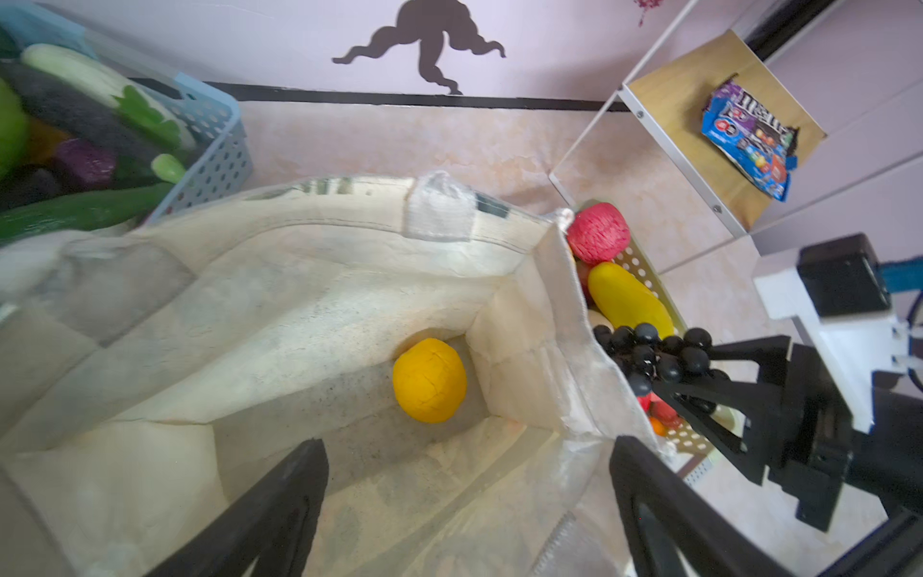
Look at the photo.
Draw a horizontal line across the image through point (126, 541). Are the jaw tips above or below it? Above.
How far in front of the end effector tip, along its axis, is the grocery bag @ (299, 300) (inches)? 5.1 inches.
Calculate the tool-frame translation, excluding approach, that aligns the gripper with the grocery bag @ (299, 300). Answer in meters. 0.112 meters left / 0.025 meters down.
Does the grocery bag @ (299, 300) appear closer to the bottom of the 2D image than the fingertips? No.
